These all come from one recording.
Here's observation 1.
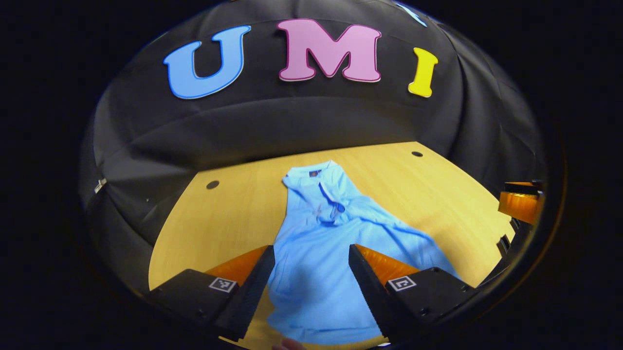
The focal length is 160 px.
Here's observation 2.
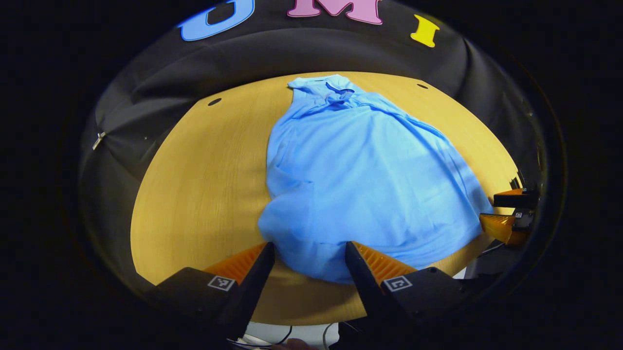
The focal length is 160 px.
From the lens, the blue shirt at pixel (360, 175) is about eighteen centimetres away.
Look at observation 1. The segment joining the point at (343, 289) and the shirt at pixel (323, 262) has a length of seven centimetres.
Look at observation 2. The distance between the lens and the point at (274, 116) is twenty-eight centimetres.
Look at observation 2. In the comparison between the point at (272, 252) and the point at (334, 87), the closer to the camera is the point at (272, 252).
